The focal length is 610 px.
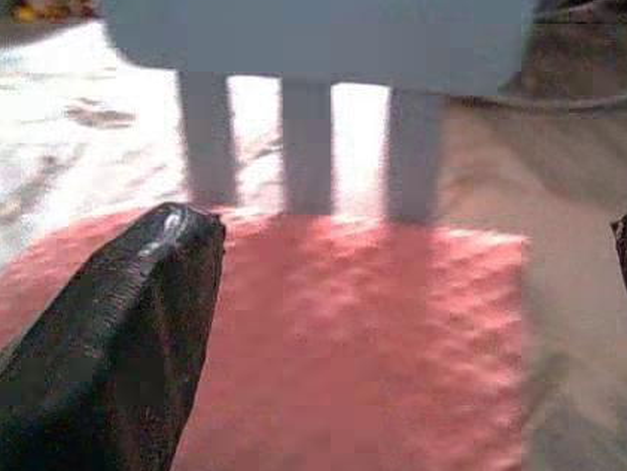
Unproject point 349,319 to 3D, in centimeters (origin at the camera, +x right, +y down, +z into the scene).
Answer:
(2.5, 5.4, 40.0)

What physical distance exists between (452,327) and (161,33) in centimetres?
30.2

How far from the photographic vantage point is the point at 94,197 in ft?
3.517

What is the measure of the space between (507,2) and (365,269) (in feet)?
0.670

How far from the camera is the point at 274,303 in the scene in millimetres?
415

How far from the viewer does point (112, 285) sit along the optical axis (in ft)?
0.241

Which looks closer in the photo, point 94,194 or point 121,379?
point 121,379

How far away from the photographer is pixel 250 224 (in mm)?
479

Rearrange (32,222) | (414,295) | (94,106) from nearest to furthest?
(414,295) → (32,222) → (94,106)

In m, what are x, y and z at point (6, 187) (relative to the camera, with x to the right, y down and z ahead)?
(-0.525, -0.086, 1.112)

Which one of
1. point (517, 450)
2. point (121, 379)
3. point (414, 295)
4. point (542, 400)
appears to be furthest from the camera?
point (542, 400)

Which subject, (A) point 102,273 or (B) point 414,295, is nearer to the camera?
(A) point 102,273

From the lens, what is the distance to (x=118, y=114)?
125.3cm

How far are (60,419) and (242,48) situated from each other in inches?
16.54

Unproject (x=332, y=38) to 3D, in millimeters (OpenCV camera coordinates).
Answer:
(15, -140, 423)

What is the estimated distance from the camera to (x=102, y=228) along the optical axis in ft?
1.622

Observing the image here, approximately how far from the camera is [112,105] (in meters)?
1.279

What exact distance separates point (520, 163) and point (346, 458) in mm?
800

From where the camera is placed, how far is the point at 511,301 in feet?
1.343

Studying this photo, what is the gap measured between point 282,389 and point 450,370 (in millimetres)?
101

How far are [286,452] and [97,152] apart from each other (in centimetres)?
93.7

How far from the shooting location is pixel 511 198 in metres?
0.964

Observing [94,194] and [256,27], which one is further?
[94,194]
